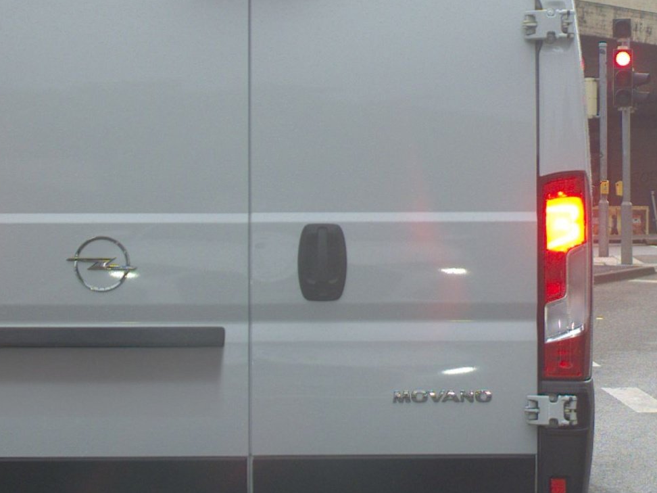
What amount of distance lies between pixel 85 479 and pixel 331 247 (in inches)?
37.9

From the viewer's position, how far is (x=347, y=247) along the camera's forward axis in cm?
671

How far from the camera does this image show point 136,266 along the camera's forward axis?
21.9 ft

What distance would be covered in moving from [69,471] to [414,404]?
3.31 ft

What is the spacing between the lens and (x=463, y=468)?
670 cm

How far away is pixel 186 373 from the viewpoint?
6727mm

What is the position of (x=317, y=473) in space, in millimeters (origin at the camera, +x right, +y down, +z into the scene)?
(-32, 650, 6711)

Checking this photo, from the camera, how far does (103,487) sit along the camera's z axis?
6.63 m

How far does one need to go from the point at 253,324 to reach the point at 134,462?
1.72ft

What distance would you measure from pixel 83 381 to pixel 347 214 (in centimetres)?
90

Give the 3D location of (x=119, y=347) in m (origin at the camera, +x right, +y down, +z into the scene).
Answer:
(-0.60, 0.29, 6.65)

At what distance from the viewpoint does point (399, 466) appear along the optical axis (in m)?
6.74

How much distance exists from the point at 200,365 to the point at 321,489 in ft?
1.67

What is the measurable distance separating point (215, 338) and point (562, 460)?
3.47 feet

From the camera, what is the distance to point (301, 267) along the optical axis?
6.68 m

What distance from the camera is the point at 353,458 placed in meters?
6.72

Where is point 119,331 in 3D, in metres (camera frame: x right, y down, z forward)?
(-0.60, 0.24, 6.72)

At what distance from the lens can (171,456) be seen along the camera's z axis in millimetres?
6702
